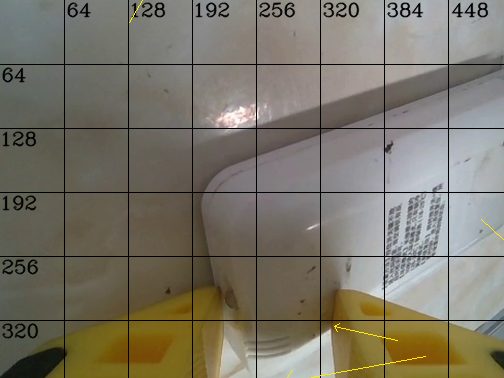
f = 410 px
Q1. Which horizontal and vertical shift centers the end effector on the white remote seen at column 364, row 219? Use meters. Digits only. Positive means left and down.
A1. (-0.018, -0.023)

